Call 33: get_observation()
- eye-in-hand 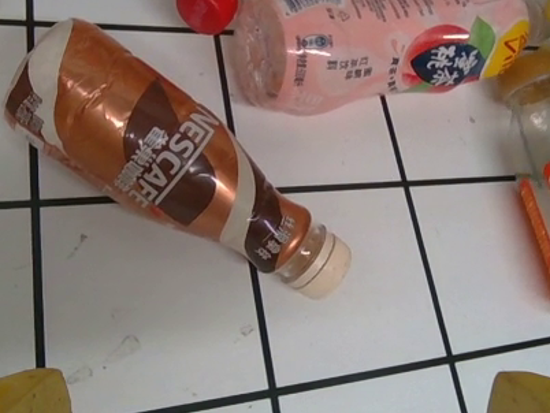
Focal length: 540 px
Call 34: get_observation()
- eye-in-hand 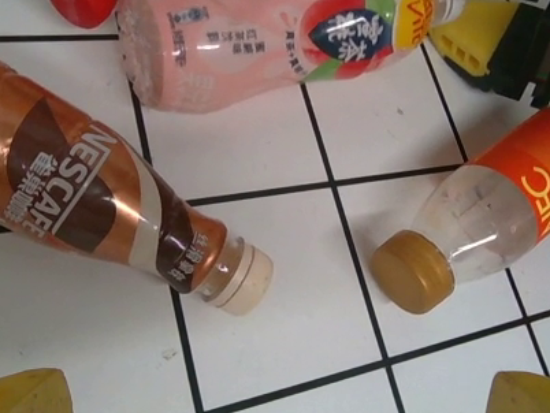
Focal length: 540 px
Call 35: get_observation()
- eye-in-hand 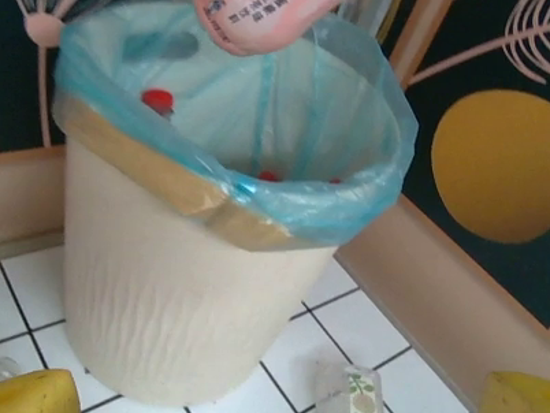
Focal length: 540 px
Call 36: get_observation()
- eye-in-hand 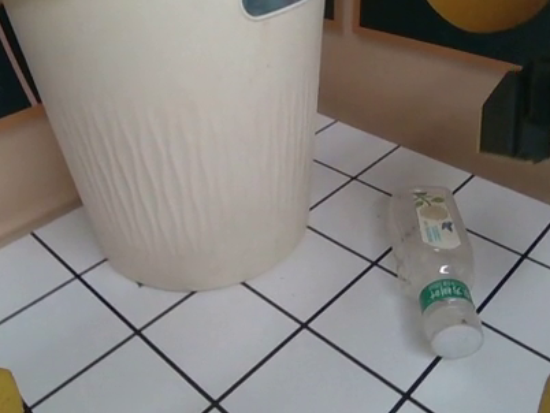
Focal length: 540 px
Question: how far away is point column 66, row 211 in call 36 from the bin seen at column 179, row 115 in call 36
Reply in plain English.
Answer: 303 mm

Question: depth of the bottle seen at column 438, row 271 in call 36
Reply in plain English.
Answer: The depth is 438 mm.

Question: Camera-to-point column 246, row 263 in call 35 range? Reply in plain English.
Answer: About 368 mm from the camera.

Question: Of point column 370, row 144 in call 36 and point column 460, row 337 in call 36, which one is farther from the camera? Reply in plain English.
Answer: The more distant is point column 370, row 144 in call 36.

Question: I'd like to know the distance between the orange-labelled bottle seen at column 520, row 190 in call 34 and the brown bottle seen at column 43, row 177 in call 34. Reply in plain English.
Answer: About 224 mm apart.

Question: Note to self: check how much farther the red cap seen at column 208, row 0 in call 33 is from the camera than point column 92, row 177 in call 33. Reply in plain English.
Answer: 49 mm.

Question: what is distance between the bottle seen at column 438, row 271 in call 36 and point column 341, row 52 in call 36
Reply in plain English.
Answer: My estimate is 421 mm.

